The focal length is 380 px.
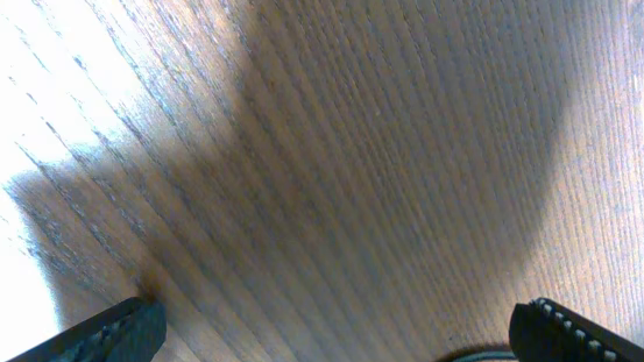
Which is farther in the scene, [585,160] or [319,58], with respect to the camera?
[585,160]

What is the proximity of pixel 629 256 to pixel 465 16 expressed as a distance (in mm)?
154

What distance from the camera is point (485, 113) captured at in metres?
0.119

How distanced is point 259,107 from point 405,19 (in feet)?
0.151

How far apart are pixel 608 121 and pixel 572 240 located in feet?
0.166

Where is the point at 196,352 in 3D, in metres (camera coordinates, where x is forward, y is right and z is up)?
(0.108, -0.036, -0.049)

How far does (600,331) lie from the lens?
0.070 metres

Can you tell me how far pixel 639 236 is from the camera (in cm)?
17.4

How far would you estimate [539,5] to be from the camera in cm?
11.4

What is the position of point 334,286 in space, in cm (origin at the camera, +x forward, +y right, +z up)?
(11.9, 0.4, -3.3)

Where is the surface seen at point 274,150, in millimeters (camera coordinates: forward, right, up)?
(99, -12, 8)

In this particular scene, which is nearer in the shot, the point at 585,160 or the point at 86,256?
the point at 86,256

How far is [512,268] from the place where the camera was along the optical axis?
0.147 metres

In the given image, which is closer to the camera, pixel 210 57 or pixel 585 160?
pixel 210 57

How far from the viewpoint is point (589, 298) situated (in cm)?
17.4

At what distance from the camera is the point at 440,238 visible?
0.128 meters

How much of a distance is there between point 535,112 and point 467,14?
0.146 feet

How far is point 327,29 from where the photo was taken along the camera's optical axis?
0.310 ft

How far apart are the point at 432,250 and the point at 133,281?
92 millimetres

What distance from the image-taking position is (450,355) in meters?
0.149

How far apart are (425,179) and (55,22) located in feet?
0.328
